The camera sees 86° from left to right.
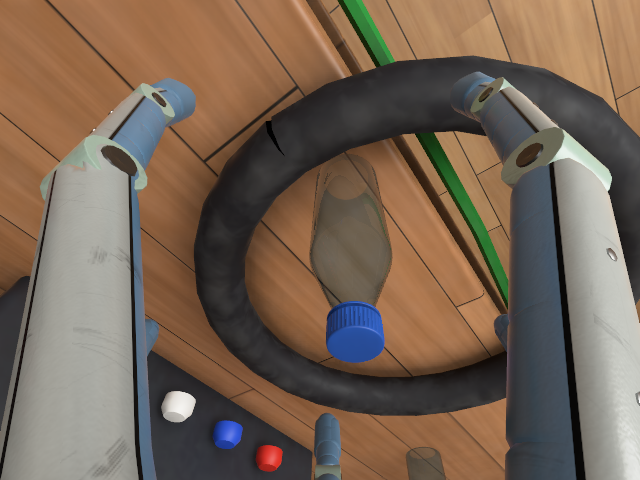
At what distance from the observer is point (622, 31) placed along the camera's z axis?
0.95 metres

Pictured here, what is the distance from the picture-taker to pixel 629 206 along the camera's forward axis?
0.29 m

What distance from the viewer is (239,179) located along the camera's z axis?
295 millimetres

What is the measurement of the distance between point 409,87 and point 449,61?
0.04 m

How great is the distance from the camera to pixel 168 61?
29.0cm

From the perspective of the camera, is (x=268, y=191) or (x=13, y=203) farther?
(x=13, y=203)

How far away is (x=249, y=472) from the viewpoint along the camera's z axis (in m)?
0.57

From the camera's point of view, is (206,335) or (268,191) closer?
(268,191)

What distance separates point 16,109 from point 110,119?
0.34m

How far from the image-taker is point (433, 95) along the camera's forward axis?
0.808 ft

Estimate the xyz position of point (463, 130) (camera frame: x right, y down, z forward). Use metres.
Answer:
(0.113, -0.086, 0.270)

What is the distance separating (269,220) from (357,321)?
0.731 feet

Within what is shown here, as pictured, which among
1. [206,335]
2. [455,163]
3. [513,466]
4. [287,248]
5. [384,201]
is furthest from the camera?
[455,163]

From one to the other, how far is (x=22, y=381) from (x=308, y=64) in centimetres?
29.7

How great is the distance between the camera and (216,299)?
38.0cm

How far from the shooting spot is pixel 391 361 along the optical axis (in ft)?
1.72

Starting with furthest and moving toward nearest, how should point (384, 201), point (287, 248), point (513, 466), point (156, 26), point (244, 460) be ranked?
point (244, 460) → point (287, 248) → point (384, 201) → point (156, 26) → point (513, 466)

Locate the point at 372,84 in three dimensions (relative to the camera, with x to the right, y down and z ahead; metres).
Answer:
(0.038, -0.114, 0.252)

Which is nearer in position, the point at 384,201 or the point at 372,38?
the point at 372,38

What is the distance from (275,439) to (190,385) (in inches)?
8.35

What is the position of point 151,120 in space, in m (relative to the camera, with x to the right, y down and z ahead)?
(-0.046, -0.033, 0.094)

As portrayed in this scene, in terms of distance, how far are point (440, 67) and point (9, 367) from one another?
20.65 inches

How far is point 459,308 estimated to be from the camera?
45.1 cm
